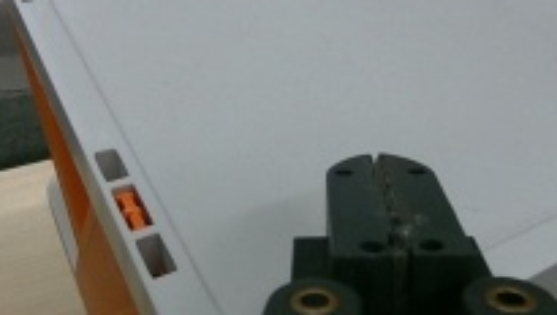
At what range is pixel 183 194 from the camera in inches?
4.73

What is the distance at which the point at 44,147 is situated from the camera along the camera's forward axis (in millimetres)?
1379

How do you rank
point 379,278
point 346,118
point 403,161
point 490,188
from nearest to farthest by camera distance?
point 379,278 < point 403,161 < point 490,188 < point 346,118

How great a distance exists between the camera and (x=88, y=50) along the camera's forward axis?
0.16 m

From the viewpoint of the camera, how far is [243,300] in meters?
0.10

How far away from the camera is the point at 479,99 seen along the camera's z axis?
0.15 m

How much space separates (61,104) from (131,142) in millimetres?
21

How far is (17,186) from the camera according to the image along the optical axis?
36.5 centimetres

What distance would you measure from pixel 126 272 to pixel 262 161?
0.121 feet

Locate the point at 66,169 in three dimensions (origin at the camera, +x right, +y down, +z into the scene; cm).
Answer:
(-6.8, 0.4, 19.6)

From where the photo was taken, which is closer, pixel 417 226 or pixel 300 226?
pixel 417 226

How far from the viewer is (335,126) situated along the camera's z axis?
14.2 centimetres

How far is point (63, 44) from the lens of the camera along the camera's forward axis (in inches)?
6.21

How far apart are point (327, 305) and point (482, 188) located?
6.7 centimetres

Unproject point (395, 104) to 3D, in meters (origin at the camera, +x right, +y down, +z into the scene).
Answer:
(0.030, -0.014, 0.151)

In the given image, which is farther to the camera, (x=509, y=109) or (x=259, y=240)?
(x=509, y=109)

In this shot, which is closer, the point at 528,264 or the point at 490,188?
the point at 528,264

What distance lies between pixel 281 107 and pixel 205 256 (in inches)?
2.03

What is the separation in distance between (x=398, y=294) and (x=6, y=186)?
1.106ft

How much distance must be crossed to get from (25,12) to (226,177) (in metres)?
0.09

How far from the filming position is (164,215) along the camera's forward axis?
11.3 centimetres

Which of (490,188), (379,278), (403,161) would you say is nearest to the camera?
(379,278)

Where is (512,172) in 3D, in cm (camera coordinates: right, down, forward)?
(5.4, 0.3, 13.1)
